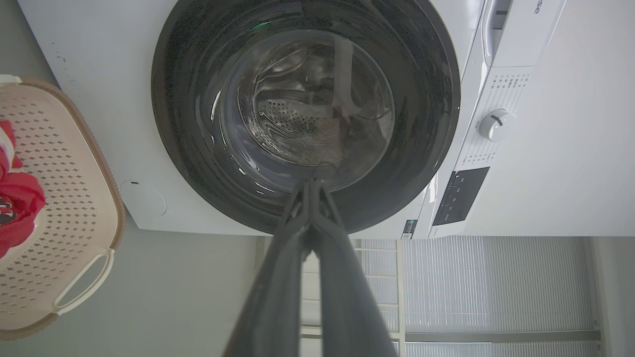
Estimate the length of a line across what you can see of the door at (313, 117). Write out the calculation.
Physical span ≈ 50.6 cm
Endpoints: (155, 117), (457, 117)
Apparent span = 457 - 155 = 302 px
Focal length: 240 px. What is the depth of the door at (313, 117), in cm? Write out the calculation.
Distance from the camera = focal length * physical span / apparent span = 240 * 50.6 / 302 = 40.2 cm
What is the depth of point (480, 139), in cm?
46.1
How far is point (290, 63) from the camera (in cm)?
43.4
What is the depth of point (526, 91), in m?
0.415
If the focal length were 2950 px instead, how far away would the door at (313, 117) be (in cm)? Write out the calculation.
Distance from the camera = focal length * physical span / apparent span = 2950 * 50.6 / 302 = 494.3 cm
